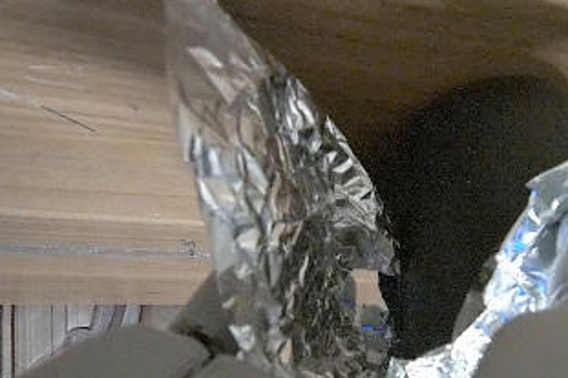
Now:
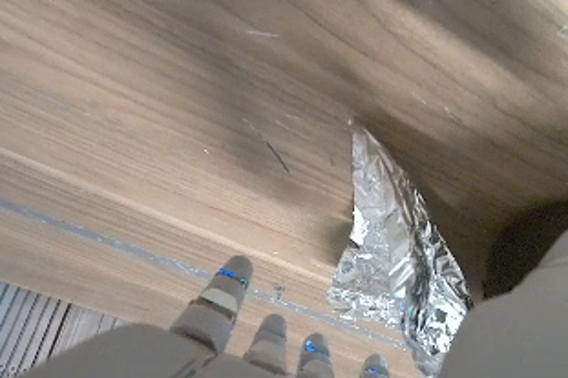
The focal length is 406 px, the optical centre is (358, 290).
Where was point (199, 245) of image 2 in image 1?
[77, 227]
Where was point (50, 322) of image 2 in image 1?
[0, 328]
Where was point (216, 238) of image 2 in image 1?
[85, 217]
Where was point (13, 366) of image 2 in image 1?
out of view
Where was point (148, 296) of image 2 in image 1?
[75, 281]
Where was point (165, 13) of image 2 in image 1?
out of view
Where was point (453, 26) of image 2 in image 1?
out of view
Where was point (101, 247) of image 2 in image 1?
out of view
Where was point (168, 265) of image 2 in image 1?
[65, 252]
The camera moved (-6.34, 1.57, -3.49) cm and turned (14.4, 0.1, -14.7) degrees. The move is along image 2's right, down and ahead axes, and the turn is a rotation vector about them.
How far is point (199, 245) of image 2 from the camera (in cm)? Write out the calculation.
Match in image 1: (77, 227)
Lens distortion: small
With the camera's turn undone = (77, 227) rotated by (-14.4, -0.1, 14.7) degrees = (96, 261)
Parallax in x = 96 - 199 = -103 px
Pixels from centre = 96 - 358 = -262 px
Depth = (focal length * move right - pixels from centre * move ahead) / parallax = (406 * (-6.34) - (-262) * (-3.49)) / (-103) = (-2574.04 - 914.38) / (-103) = -3488.42 / (-103) = 33.9 cm
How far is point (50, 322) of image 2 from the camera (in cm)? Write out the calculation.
Match in image 1: (0, 328)
Lens distortion: small
With the camera's turn undone = (0, 328) rotated by (-14.4, -0.1, 14.7) degrees = (-22, 337)
Parallax in x = -22 - 50 = -72 px
Pixels from centre = -22 - 358 = -380 px
Depth = (focal length * move right - pixels from centre * move ahead) / parallax = (406 * (-6.34) - (-380) * (-3.49)) / (-72) = (-2574.04 - 1326.2) / (-72) = -3900.24 / (-72) = 54.2 cm
